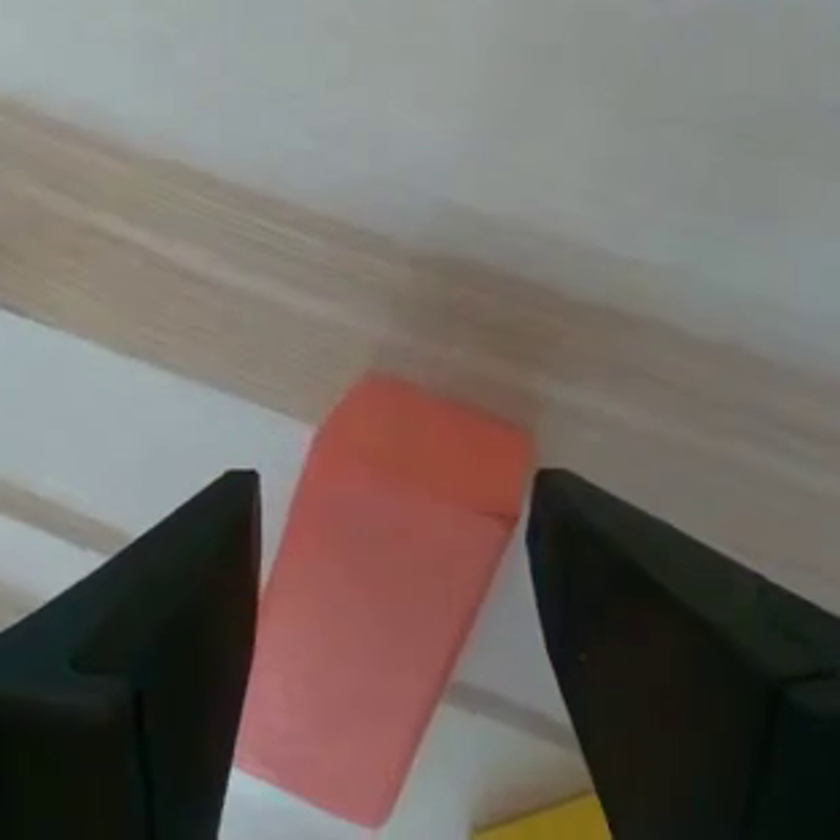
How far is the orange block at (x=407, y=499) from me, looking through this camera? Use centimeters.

11.4 cm

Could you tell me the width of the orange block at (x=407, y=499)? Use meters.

0.028 m

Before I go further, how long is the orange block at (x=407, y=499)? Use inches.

2.5 in

